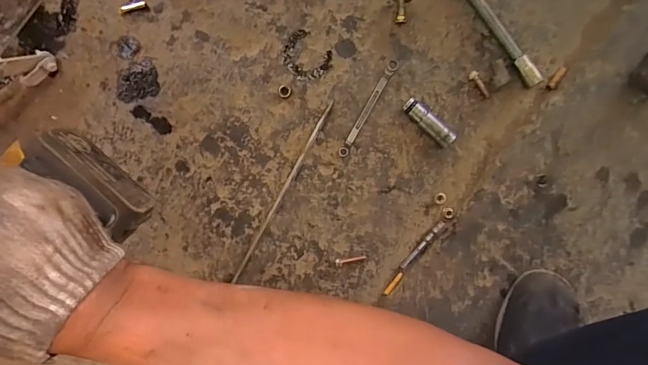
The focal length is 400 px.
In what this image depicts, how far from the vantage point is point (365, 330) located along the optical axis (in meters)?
0.24

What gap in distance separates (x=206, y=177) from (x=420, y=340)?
1.266 feet

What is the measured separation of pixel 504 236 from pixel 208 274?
40.1 cm

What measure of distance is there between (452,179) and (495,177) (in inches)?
2.13

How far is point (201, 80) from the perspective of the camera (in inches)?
21.30

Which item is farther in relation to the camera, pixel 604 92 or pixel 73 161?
pixel 604 92

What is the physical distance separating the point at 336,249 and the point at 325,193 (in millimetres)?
79

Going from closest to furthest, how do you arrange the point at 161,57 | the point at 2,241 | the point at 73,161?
the point at 2,241 → the point at 73,161 → the point at 161,57

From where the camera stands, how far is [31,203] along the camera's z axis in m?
0.22

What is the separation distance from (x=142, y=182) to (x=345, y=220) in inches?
11.09

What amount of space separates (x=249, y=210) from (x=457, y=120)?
0.31 meters

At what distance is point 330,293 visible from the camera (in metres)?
0.56

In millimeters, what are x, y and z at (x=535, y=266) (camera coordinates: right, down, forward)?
(275, 109, 521)

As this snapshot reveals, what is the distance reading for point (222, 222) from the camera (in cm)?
55.4

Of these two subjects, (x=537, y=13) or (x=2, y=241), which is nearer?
(x=2, y=241)

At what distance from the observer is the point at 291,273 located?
21.94 inches

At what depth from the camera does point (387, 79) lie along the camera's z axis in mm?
530

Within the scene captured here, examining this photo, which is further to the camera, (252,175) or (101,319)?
(252,175)

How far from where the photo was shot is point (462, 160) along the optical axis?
54.2 cm

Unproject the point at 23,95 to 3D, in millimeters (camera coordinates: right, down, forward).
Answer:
(-403, -117, 538)

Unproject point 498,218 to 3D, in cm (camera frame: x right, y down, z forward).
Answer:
(22.7, 4.6, 52.1)

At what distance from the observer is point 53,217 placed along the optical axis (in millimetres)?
231

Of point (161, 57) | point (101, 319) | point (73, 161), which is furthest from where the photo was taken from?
point (161, 57)
